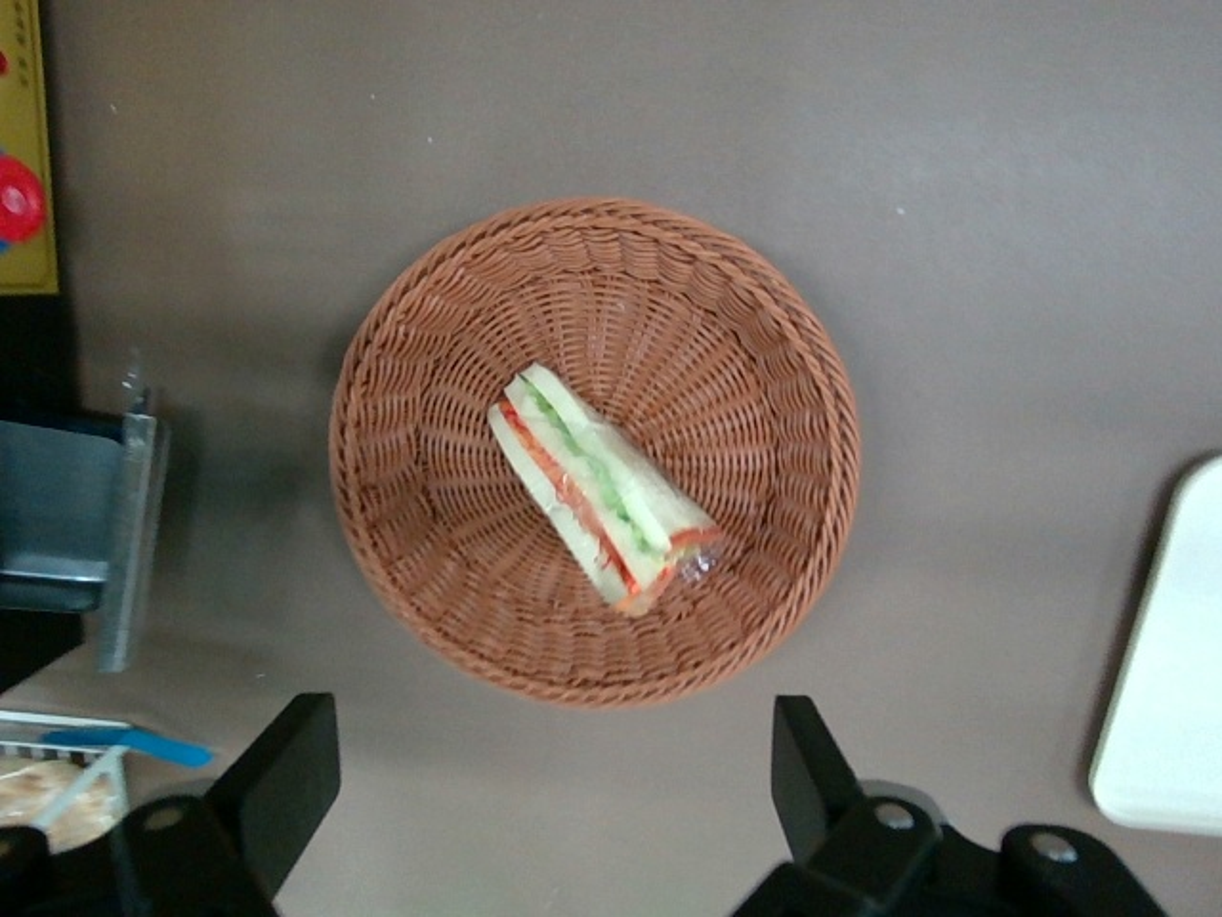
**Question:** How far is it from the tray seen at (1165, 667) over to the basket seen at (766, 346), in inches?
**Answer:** 13.6in

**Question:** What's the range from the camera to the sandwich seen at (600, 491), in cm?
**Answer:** 36.8cm

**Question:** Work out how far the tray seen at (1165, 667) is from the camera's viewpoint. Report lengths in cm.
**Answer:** 47.9cm

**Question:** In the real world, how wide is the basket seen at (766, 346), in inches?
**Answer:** 11.5in

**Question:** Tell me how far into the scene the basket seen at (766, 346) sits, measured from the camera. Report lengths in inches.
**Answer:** 15.9in

